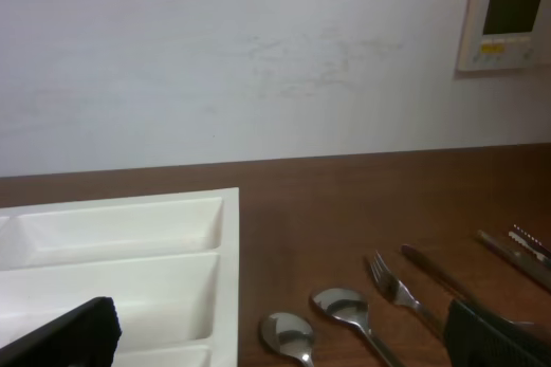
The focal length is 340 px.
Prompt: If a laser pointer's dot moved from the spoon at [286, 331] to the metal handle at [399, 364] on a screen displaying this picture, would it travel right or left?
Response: right

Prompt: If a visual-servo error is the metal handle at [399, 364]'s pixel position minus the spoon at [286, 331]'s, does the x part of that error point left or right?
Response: right

